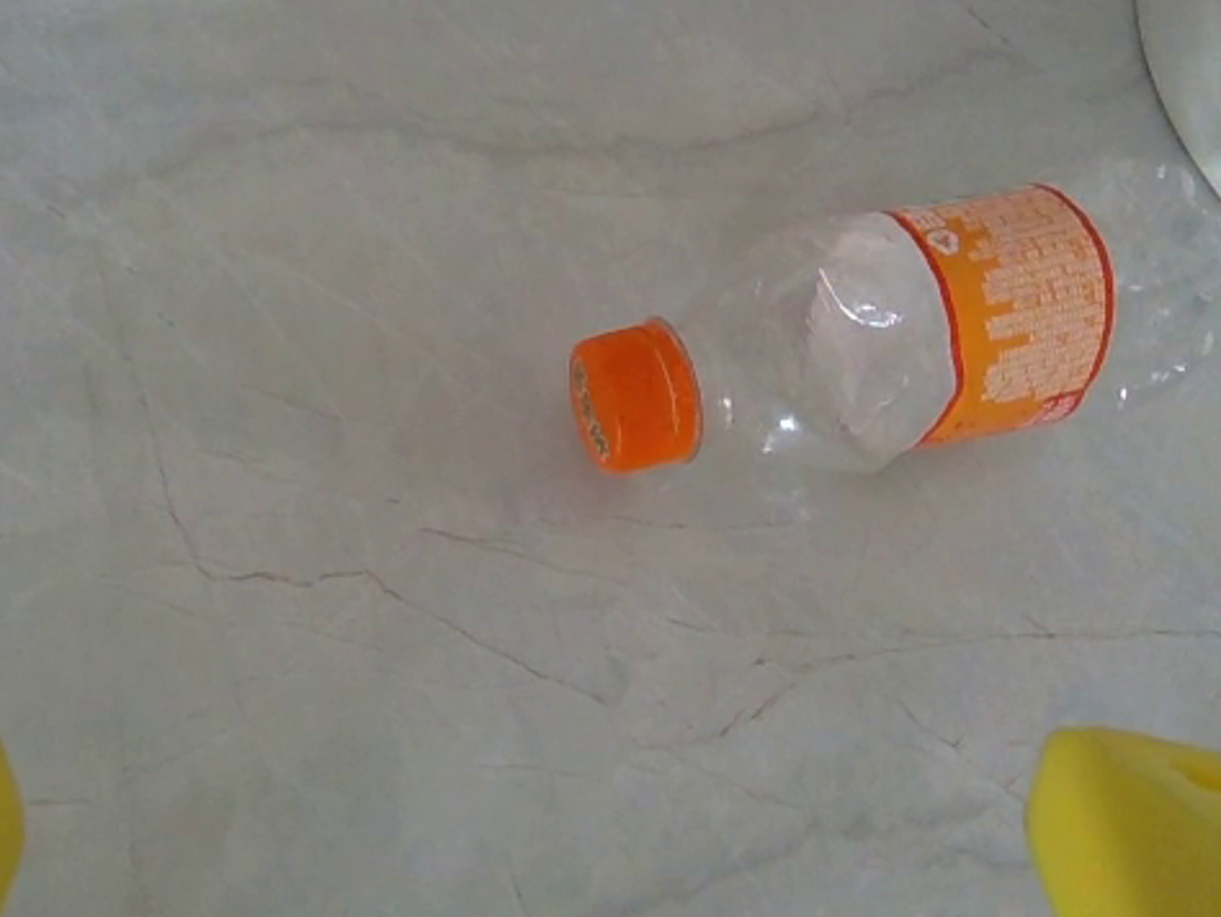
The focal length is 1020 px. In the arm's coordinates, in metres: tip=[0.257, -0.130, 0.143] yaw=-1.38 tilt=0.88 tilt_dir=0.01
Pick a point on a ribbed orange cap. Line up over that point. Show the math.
Ribbed orange cap: pixel (634, 390)
Going straight down, the gripper lands at: (389, 816)
Gap right in the image ≈ 0.044 m
Gap up in the image ≈ 0.080 m
Image right, in the arm's axes = (cos(yaw), sin(yaw)) = (cos(-1.38), sin(-1.38)) = (0.190, -0.982)
Image up, in the arm's axes = (-sin(yaw), cos(yaw)) = (0.982, 0.190)
Move = gap right × image right + gap up × image up = 0.044 × (0.190, -0.982) + 0.080 × (0.982, 0.190) = (0.087, -0.028) m
Goal = tip + move = (0.257, -0.130) + (0.087, -0.028) = (0.344, -0.158) m
Length of the move = √(0.087² + (-0.028)²) = 0.091 m
Lined up before moving (within 0.02 m)? 0.091 ≥ 0.02, so no
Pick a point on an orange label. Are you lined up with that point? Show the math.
Orange label: pixel (1018, 258)
Going straight down, the gripper lands at: (389, 816)
Gap right in the image ≈ 0.122 m
Gap up in the image ≈ 0.106 m
Image right, in the arm's axes = (cos(yaw), sin(yaw)) = (cos(-1.38), sin(-1.38)) = (0.190, -0.982)
Image up, in the arm's axes = (-sin(yaw), cos(yaw)) = (0.982, 0.190)
Move = gap right × image right + gap up × image up = 0.122 × (0.190, -0.982) + 0.106 × (0.982, 0.190) = (0.127, -0.100) m
Goal = tip + move = (0.257, -0.130) + (0.127, -0.100) = (0.384, -0.230) m
Length of the move = √(0.127² + (-0.100)²) = 0.162 m
Lined up (within 0.02 m)? 0.162 ≥ 0.02, so no
